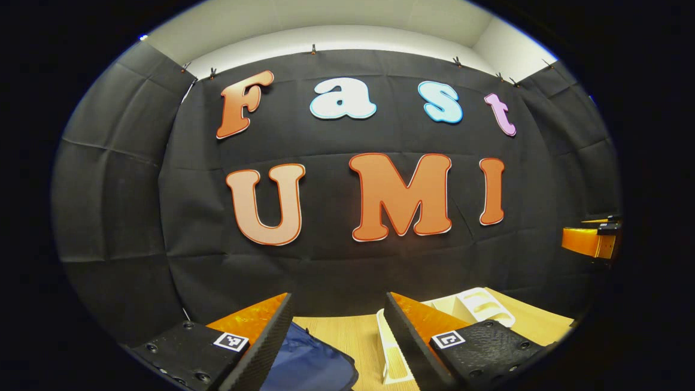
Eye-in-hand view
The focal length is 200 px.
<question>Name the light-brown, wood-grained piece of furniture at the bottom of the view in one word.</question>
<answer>Table</answer>
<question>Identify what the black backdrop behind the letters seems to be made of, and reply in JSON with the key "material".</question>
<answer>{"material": "fabric"}</answer>
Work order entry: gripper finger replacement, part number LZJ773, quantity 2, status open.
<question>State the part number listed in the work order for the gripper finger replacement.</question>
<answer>Part number LZJ773</answer>
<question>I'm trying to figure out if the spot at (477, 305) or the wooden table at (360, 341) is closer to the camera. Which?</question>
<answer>The spot at (477, 305).</answer>
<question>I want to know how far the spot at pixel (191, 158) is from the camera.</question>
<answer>70.1 cm.</answer>
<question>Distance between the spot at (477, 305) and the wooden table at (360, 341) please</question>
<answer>45.6 cm.</answer>
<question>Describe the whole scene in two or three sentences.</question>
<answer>A wide-angle fisheye view shows a black cloth backdrop with large colourful letters spelling "Fast UMI". Below it is a light wooden table holding a dark blue item and white objects, with two black and orange gripper fingers in the foreground. Another black and orange object is visible at the right edge.</answer>
